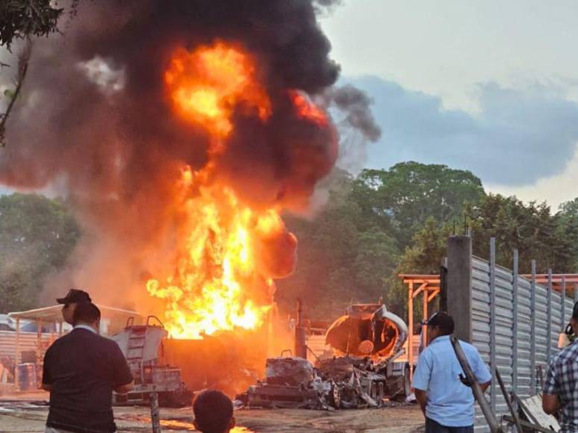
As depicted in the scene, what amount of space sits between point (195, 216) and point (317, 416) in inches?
555

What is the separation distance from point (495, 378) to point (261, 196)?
25037 millimetres

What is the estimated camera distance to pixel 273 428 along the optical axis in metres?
18.7

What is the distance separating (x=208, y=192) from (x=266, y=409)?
1251cm

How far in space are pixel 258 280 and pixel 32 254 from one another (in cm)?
4441

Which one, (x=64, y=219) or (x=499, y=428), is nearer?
(x=499, y=428)

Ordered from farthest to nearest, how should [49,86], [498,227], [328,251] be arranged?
[328,251] > [498,227] > [49,86]

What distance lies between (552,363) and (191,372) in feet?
73.7

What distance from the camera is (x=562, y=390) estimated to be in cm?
582

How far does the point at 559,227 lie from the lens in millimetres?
51124

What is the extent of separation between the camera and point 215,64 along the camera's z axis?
3622cm

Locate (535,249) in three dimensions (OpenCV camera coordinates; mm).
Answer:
(12425, 1681, 49039)

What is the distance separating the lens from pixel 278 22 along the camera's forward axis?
121ft

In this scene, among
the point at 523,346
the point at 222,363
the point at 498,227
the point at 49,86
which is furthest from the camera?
the point at 498,227

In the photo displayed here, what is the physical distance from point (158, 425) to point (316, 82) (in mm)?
28978

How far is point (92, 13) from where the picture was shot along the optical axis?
34.2 metres

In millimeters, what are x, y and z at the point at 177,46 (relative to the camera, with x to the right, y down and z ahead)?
(-4180, -6383, 36018)

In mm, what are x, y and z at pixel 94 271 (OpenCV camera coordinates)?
(-10738, 3036, 52897)

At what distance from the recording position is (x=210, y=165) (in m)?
35.3

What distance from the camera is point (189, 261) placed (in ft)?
114

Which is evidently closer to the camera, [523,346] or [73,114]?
[523,346]

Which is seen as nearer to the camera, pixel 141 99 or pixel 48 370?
pixel 48 370

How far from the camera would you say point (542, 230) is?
1952 inches
